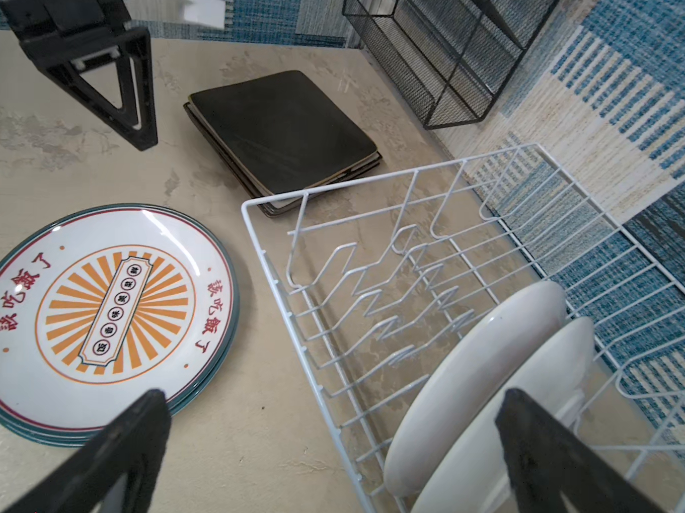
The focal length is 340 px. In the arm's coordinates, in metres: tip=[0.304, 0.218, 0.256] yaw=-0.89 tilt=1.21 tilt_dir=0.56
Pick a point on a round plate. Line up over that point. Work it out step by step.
Round plate: pixel (102, 317)
Going straight down, the gripper lands at: (241, 495)
Gap right in the image ≈ -0.142 m
Gap up in the image ≈ 0.118 m
Image right, in the arm's axes = (cos(yaw), sin(yaw)) = (cos(-0.89), sin(-0.89)) = (0.629, -0.777)
Image up, in the arm's axes = (-sin(yaw), cos(yaw)) = (0.777, 0.629)
Move = gap right × image right + gap up × image up = -0.142 × (0.629, -0.777) + 0.118 × (0.777, 0.629) = (0.002, 0.185) m
Target = tip + move = (0.304, 0.218) + (0.002, 0.185) = (0.306, 0.403) m
Length of the move = √(0.002² + 0.185²) = 0.185 m
Lined up already (within 0.02 m)? 0.185 ≥ 0.02, so no
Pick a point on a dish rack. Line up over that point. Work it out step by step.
Dish rack: pixel (398, 258)
Going straight down, the gripper lands at: (241, 495)
Gap right in the image ≈ 0.164 m
Gap up in the image ≈ 0.237 m
Image right, in the arm's axes = (cos(yaw), sin(yaw)) = (cos(-0.89), sin(-0.89)) = (0.629, -0.777)
Image up, in the arm's axes = (-sin(yaw), cos(yaw)) = (0.777, 0.629)
Move = gap right × image right + gap up × image up = 0.164 × (0.629, -0.777) + 0.237 × (0.777, 0.629) = (0.287, 0.022) m
Target = tip + move = (0.304, 0.218) + (0.287, 0.022) = (0.591, 0.240) m
Length of the move = √(0.287² + 0.022²) = 0.288 m
Lined up already (within 0.02 m)? 0.288 ≥ 0.02, so no
